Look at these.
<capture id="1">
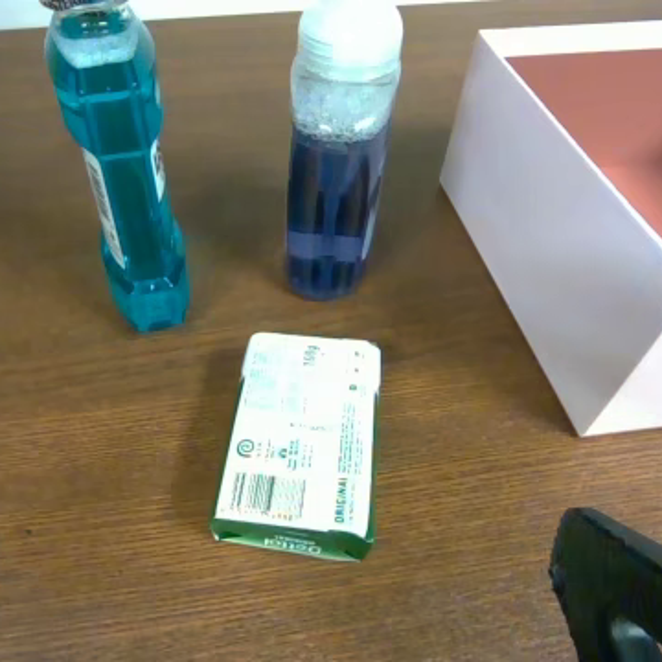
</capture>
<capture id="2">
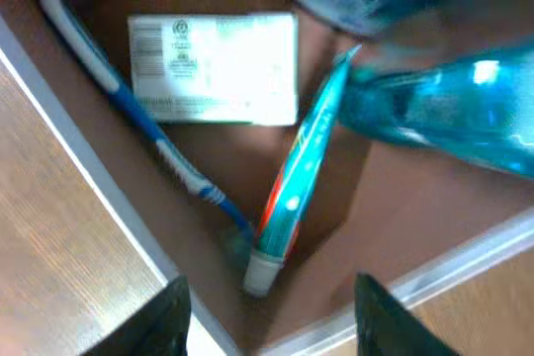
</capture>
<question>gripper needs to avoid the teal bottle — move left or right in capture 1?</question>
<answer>right</answer>
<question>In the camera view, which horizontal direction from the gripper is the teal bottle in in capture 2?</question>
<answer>right</answer>
